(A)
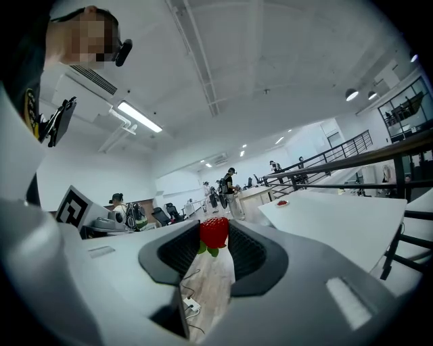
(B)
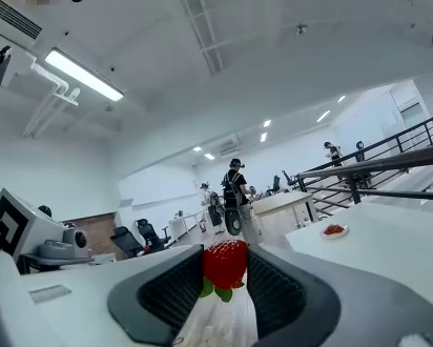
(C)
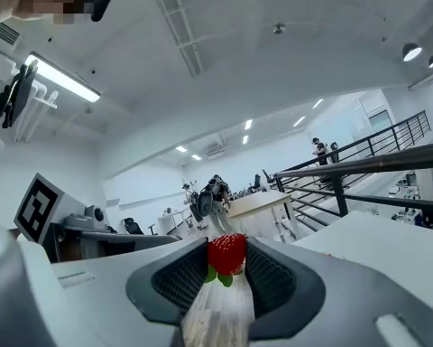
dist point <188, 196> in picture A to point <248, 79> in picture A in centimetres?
593
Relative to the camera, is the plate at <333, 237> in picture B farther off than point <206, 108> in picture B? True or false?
false
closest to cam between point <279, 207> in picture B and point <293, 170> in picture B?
point <279, 207> in picture B
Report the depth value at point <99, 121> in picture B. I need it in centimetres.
281
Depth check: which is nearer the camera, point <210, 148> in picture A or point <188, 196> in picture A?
point <210, 148> in picture A
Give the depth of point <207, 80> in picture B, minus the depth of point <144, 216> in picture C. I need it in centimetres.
-100
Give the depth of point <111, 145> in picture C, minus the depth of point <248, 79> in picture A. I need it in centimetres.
56
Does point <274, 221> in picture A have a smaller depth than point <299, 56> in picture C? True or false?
true
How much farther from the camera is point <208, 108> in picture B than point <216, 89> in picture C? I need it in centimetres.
49
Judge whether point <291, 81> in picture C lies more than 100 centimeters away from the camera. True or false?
true
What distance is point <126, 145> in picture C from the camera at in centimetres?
263
